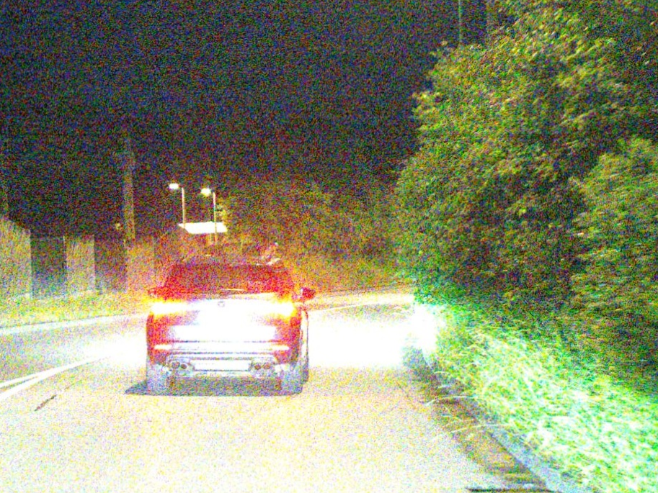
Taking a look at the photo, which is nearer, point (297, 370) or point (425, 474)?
point (425, 474)

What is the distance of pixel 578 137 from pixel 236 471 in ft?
16.8

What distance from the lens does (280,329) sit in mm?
27105

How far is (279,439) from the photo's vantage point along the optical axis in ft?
72.1

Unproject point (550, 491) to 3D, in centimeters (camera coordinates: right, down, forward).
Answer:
(152, 169, 1712)

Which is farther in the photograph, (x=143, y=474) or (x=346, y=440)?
(x=346, y=440)

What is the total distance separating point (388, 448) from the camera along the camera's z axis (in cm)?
2079

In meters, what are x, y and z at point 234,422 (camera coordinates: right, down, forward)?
(-0.92, 1.71, 24.10)

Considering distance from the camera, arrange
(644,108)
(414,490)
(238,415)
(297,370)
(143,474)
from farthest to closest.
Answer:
(297,370)
(238,415)
(644,108)
(143,474)
(414,490)

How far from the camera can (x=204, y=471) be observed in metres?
18.7

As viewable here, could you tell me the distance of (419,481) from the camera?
59.2ft

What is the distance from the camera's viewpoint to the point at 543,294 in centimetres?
2257

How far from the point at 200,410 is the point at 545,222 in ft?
13.9

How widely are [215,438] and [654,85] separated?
16.5 ft

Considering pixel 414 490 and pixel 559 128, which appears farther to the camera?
pixel 559 128

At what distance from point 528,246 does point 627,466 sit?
9.40 metres

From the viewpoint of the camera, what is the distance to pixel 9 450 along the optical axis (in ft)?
66.5

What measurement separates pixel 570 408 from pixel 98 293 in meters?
48.2

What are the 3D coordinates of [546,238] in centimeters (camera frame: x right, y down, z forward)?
(210, -8, 2409)

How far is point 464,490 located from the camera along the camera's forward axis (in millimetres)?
17115

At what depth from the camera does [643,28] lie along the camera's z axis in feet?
70.0

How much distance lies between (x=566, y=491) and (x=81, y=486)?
133 inches

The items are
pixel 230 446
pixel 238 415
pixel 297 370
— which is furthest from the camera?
pixel 297 370
